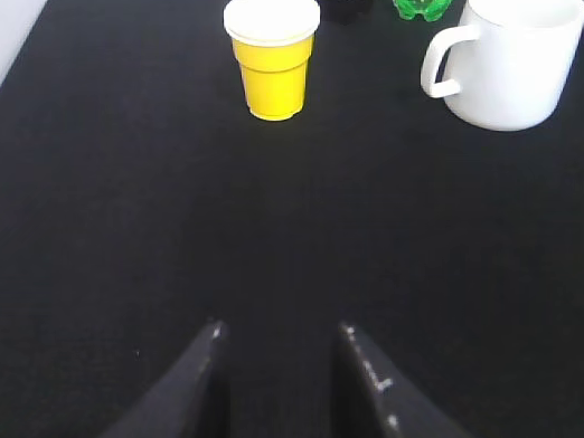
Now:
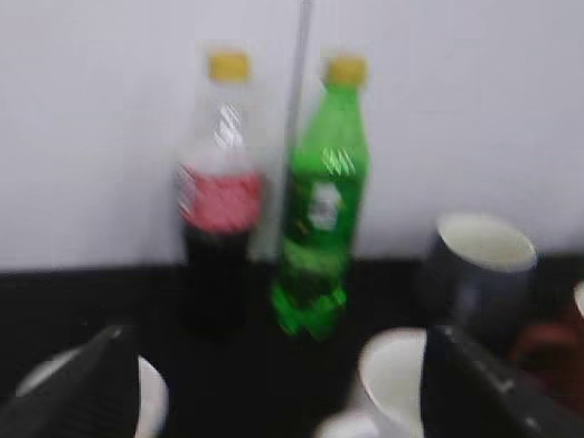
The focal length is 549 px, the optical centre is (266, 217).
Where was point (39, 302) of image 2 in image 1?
[204, 1]
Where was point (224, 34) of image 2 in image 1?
out of view
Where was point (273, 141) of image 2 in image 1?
out of view
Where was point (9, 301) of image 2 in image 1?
[181, 0]
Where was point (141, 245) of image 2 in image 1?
out of view
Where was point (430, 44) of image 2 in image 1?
out of view
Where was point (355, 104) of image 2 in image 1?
out of view
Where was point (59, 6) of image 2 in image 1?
out of view
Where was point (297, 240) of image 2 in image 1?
out of view
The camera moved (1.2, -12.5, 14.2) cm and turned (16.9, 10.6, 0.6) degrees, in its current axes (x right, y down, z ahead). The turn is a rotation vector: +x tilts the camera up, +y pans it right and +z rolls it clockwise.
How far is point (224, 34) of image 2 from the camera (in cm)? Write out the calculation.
Same point in image 1: out of view, so can't triangulate
Depth by eye ≈ 44.5 cm
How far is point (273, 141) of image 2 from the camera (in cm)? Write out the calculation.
Same point in image 1: out of view, so can't triangulate
Depth by eye ≈ 50.5 cm
